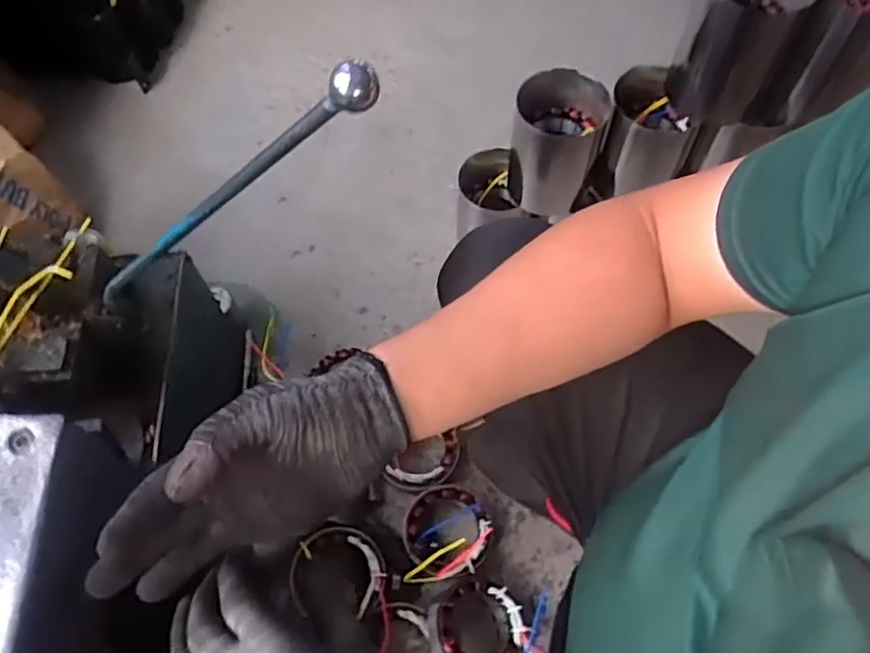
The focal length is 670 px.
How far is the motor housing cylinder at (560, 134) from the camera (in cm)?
93.6
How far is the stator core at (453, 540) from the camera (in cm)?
88.9
